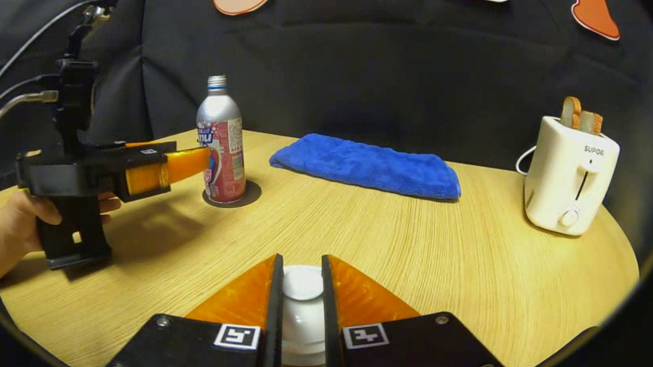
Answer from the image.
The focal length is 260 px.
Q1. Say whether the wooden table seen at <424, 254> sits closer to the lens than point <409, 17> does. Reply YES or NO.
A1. YES

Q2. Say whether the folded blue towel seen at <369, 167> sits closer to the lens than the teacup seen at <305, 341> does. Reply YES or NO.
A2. NO

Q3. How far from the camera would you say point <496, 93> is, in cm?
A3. Point <496, 93> sits about 36.9 centimeters away.

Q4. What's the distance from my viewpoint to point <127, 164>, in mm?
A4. 156 millimeters or so.

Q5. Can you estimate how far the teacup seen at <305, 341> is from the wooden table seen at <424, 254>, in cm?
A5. I get 20.3 centimeters.

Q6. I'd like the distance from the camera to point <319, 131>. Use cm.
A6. Somewhere near 59.5 centimeters.

